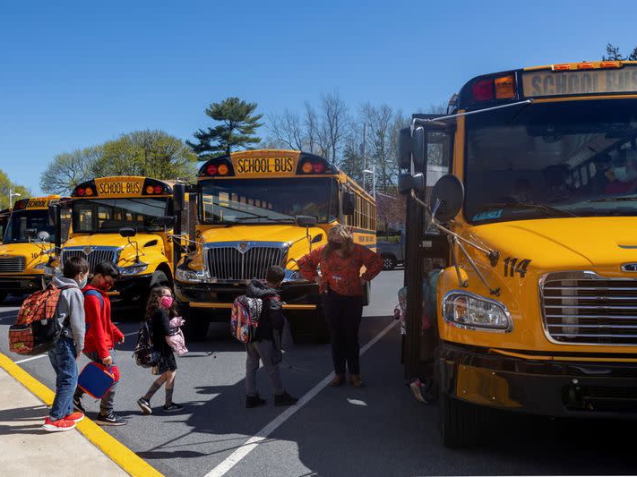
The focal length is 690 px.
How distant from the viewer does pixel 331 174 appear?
1035 cm

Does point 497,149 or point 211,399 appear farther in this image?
point 211,399

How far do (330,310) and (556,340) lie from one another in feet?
10.4

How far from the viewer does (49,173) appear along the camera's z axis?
6802 centimetres

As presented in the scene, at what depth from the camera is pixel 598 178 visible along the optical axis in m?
4.96

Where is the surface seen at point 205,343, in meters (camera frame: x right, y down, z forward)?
(-1.59, 1.48, 9.74)

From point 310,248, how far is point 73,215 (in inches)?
242

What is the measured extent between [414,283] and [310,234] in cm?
423

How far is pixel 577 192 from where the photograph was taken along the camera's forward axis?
496 centimetres

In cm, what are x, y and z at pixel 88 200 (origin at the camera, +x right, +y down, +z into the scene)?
(-450, -74, 1350)

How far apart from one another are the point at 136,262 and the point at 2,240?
843 cm

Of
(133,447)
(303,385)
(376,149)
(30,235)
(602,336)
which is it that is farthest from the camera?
(376,149)

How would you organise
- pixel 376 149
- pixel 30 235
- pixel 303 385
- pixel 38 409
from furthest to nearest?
pixel 376 149
pixel 30 235
pixel 303 385
pixel 38 409

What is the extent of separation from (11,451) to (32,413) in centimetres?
109

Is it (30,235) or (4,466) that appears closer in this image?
(4,466)

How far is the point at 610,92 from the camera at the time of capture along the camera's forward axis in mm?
5396

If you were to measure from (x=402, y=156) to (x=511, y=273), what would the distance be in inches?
57.1

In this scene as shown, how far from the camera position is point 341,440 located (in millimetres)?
4998

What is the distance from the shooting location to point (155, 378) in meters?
7.45

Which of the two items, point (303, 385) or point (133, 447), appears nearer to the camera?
point (133, 447)

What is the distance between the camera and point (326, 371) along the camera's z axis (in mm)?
7591

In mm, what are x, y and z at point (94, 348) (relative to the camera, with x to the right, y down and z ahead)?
(-1766, 869, 5442)

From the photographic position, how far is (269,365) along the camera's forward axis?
6000 millimetres
